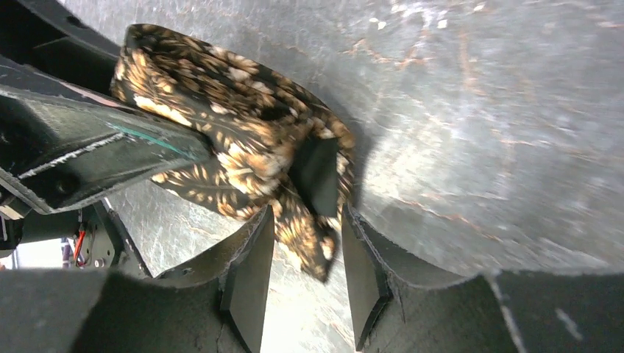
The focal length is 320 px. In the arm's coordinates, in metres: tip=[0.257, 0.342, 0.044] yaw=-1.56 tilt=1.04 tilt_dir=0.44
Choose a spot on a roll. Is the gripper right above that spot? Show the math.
Roll: at (235, 140)
Going straight down, the gripper lands at: (345, 207)
Offset right in the picture: about -0.016 m
Offset up in the picture: about 0.033 m
Picture right, in the arm's axes = (cos(yaw), sin(yaw)) = (cos(-1.56), sin(-1.56)) = (0.011, -1.000)
Picture up, in the arm's axes = (-sin(yaw), cos(yaw)) = (1.000, 0.011)
Move = offset right * picture right + offset up * picture up = -0.016 * (0.011, -1.000) + 0.033 * (1.000, 0.011) = (0.033, 0.016) m
Target = tip + move = (0.257, 0.342) + (0.033, 0.016) = (0.290, 0.358) m
Length of the move = sqrt(0.033^2 + 0.016^2) = 0.037 m
Lined up (within 0.02 m)? 0.037 >= 0.02, so no
